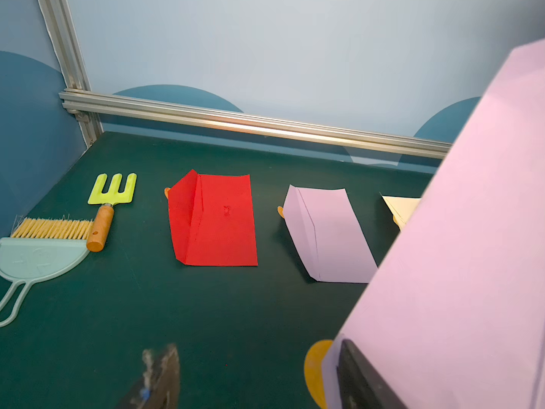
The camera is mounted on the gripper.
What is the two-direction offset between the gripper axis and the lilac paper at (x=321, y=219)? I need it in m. right: 0.114 m, down: 0.152 m
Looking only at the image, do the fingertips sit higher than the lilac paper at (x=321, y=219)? no
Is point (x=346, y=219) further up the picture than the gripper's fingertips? yes
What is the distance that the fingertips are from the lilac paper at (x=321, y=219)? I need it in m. 0.389 m
